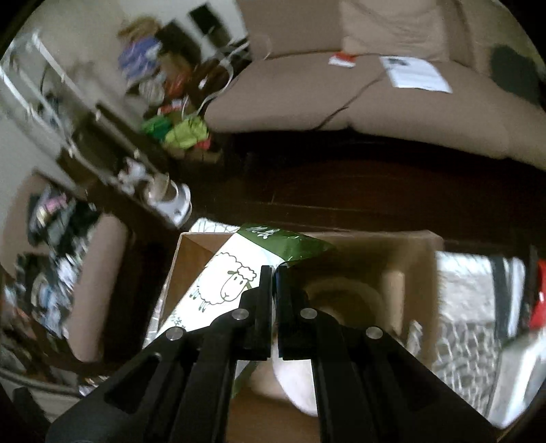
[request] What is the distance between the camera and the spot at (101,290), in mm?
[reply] 634
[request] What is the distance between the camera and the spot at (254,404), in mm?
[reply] 271
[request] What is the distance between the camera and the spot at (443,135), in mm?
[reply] 461
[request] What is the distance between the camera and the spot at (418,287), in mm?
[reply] 227
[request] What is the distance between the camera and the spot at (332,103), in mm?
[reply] 597
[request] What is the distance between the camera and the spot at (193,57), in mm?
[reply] 1151
